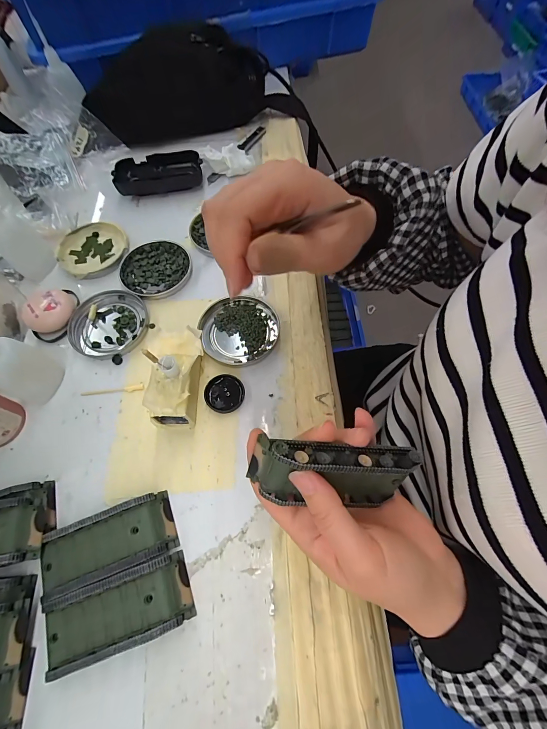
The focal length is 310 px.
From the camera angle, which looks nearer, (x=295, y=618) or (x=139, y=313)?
(x=295, y=618)

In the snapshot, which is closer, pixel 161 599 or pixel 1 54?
pixel 161 599

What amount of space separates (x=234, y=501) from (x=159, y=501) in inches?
2.32

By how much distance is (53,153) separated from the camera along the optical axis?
41.3cm

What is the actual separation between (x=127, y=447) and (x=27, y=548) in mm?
93

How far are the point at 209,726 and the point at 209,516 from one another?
120 millimetres

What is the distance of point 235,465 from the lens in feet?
0.835

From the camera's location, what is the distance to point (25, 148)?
16.13 inches

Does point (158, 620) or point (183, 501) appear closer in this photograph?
point (158, 620)

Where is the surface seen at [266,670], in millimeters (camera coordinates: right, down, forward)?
(-6, 203, 196)

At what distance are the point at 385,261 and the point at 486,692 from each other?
278mm

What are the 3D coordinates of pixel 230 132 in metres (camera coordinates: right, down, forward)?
(-0.067, -0.344, 0.477)

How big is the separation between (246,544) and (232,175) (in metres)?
0.432

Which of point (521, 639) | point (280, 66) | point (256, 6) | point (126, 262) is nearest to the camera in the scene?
point (521, 639)

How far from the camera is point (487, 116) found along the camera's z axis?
190.2 cm

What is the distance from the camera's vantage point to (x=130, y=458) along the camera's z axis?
0.845ft

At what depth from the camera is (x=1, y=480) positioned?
0.251 metres

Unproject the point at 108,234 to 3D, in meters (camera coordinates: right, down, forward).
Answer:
(-0.205, -0.158, 0.380)

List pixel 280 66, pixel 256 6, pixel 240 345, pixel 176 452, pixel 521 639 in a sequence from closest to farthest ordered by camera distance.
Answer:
pixel 521 639 < pixel 176 452 < pixel 240 345 < pixel 256 6 < pixel 280 66

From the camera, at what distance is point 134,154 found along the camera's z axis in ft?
1.469

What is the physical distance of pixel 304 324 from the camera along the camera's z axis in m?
0.318

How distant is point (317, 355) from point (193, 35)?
17.12 inches

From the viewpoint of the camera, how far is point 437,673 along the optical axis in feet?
0.630
